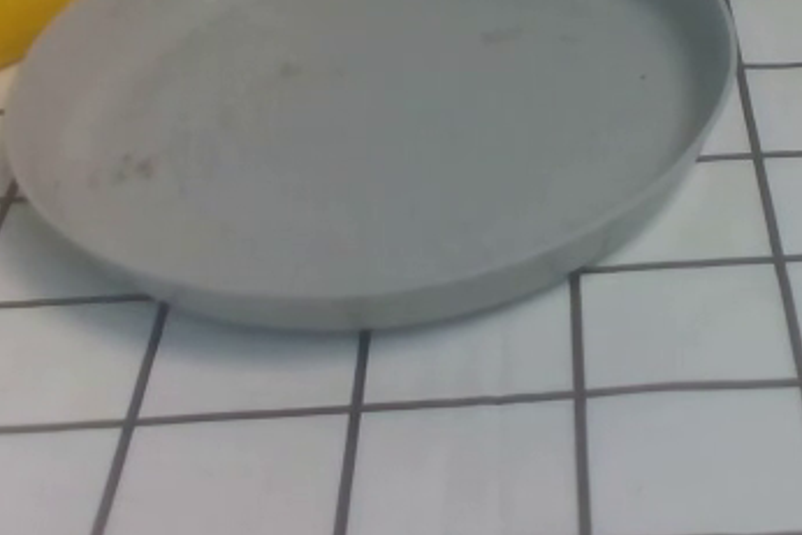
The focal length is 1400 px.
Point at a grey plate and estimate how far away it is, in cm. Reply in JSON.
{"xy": [369, 91], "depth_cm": 39.4}
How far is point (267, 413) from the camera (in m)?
0.306
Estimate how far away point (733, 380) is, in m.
0.304
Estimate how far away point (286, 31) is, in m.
0.420
